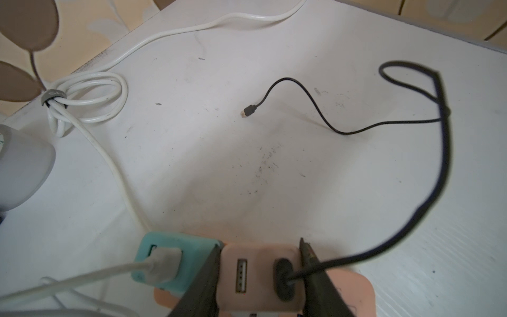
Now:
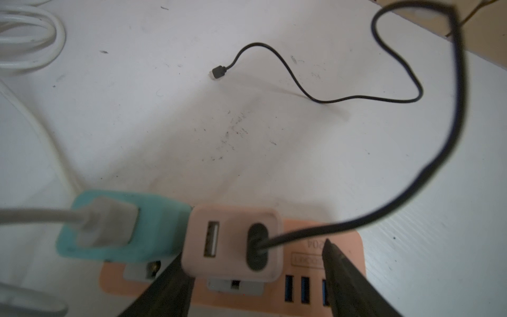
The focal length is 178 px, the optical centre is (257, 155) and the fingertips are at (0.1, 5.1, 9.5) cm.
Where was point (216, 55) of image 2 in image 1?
[247, 94]
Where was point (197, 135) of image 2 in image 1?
[235, 171]
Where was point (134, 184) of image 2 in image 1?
[188, 217]
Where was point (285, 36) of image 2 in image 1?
[309, 68]
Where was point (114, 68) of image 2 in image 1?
[166, 117]
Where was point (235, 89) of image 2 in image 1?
[265, 125]
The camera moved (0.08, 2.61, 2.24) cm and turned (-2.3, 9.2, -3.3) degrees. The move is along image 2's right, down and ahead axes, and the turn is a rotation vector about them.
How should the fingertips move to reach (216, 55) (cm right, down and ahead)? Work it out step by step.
Same point in image 1: (247, 94)
Lens distortion: small
Without the rotation = (247, 94) rotated by (2.3, -9.2, 3.3) degrees = (221, 83)
Parallax in y = 83 - 55 = 28 px
Pixels from centre = 83 - 155 = -72 px
Depth = (focal length × move down - pixels from centre × move ahead) / parallax = (178 × 2.61 - (-72) × 2.24) / 28 = (464.58 - (-161.28)) / 28 = 625.86 / 28 = 22.4 cm
Right of the camera ≈ -5.2 cm
Down from the camera ≈ -11.8 cm
Offset = (right, down, depth) - fingertips = (-5.2, -11.8, 22.4) - (0.1, 5.1, 9.5) = (-5.3, -16.9, 12.9) cm
Would the fingertips close on that exact spot? no
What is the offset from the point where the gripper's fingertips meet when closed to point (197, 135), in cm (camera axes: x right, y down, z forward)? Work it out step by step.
Same point in image 1: (235, 171)
Lens distortion: small, but non-square pixels can throw off triangulation
Estimated depth ≈ 18.1 cm
Right of the camera = (x - centre x) × depth / focal length = (197 - 257) × 18.1 / 178 = -6.1 cm
Down from the camera = (y - centre y) × depth / focal length = (135 - 155) × 18.1 / 178 = -2.0 cm
Offset = (right, down, depth) - fingertips = (-6.1, -2.0, 18.1) - (0.1, 5.1, 9.5) = (-6.2, -7.1, 8.6) cm
Would the fingertips close on that exact spot? no
